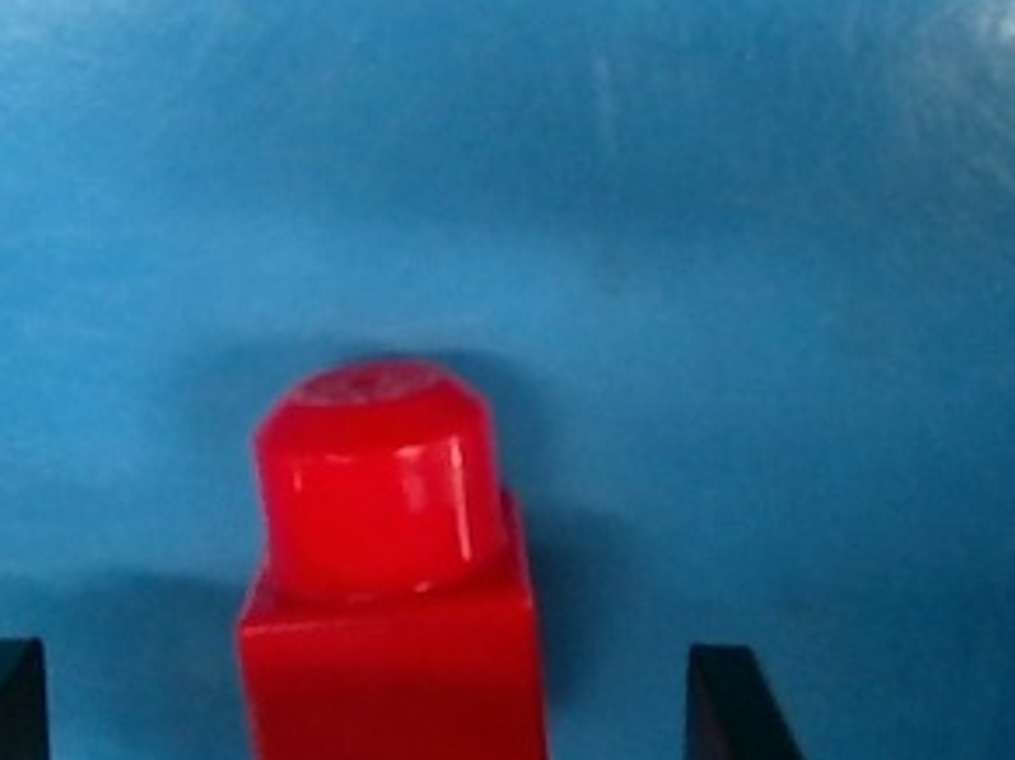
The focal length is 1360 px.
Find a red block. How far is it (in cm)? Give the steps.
Location: (393, 712)
Edge pixels: (238, 662), (537, 630)
Size in the image = √((537 − 238)² + (662 − 630)²) = 301 px
Real size ≈ 3.1 cm
Distance from the camera = focal length × real size ÷ size in the image = 1360 × 3.1 ÷ 301 = 14.0 cm
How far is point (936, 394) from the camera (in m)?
0.17
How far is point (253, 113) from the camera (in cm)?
16.0
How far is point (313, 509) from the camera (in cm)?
14.1
